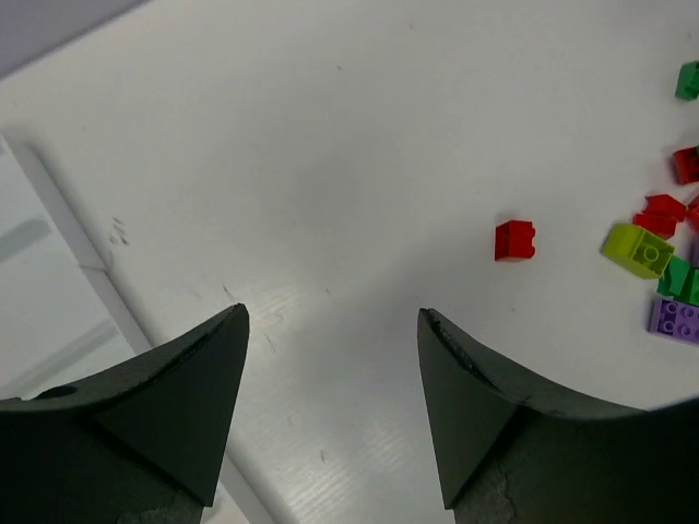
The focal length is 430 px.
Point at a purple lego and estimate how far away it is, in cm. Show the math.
Position in the image: (673, 319)
Endpoints: (673, 336), (681, 302)
Apparent size = √((681 − 673)² + (336 − 302)²) = 35 px
Physical size ≈ 3.1 cm
Depth = focal length × physical size ÷ apparent size = 430 × 3.1 ÷ 35 = 38.1 cm
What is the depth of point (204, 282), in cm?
36.1
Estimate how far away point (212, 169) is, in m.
0.373
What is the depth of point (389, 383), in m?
0.361
